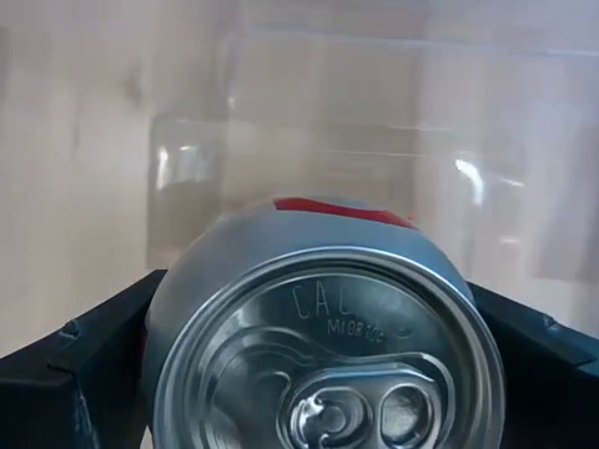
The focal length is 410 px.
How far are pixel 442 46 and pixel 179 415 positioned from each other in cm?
22.0

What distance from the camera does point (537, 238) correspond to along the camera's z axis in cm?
24.4

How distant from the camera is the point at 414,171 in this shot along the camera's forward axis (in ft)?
0.747

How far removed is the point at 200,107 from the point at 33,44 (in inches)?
3.42

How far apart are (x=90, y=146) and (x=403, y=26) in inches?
6.85

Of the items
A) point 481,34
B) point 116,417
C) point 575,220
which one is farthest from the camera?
point 575,220

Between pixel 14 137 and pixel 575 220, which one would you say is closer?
pixel 14 137

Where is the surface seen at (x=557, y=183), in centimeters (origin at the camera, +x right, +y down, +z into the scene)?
(14.5, -2.3, 24.2)

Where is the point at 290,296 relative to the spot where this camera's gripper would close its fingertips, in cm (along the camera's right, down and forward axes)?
(-0.3, -0.6, -3.8)

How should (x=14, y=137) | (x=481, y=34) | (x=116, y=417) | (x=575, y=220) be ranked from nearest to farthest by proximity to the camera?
(x=116, y=417)
(x=14, y=137)
(x=481, y=34)
(x=575, y=220)

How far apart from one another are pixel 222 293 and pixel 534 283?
23.5cm

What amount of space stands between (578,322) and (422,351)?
0.232 m

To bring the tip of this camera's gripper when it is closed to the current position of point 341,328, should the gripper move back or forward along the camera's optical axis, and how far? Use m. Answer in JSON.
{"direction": "back", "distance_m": 0.036}

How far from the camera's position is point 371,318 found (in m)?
0.075

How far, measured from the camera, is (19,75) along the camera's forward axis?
0.620 ft

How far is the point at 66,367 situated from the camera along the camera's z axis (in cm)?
5.7

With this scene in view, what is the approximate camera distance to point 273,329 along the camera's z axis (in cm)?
7.2

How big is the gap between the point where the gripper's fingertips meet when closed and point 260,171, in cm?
11.6

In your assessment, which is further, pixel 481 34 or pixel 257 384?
pixel 481 34

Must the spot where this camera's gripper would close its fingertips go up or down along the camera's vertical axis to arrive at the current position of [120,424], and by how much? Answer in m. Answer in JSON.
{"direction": "down", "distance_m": 0.017}

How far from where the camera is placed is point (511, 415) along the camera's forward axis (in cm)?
8.0

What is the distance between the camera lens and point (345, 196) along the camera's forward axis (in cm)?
22.4

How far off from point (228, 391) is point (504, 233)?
0.214 m

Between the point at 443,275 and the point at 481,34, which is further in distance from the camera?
the point at 481,34

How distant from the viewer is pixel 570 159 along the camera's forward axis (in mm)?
241

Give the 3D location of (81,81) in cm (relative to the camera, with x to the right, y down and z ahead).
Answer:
(-10.9, -7.2, 19.4)

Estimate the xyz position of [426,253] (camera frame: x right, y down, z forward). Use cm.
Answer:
(2.4, 0.6, 8.0)
